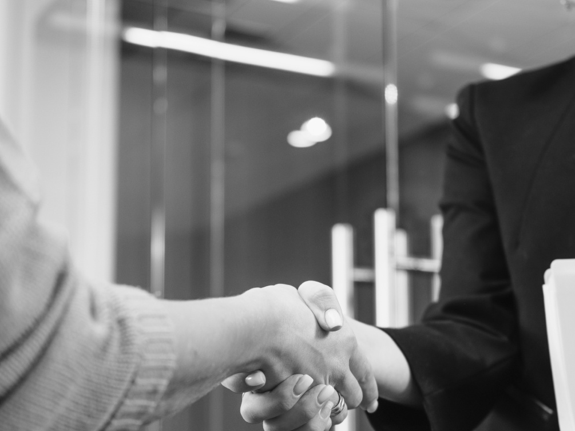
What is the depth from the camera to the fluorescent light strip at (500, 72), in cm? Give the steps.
Edge pixels: (480, 67), (520, 71)
Actual size across the line of sight ≈ 7.8 cm
Size in pixels = √((520 − 480)² + (71 − 67)²) = 40 px
Focal length ≈ 1070 px
Depth = focal length × actual size ÷ size in pixels = 1070 × 7.8 ÷ 40 = 208.7 cm
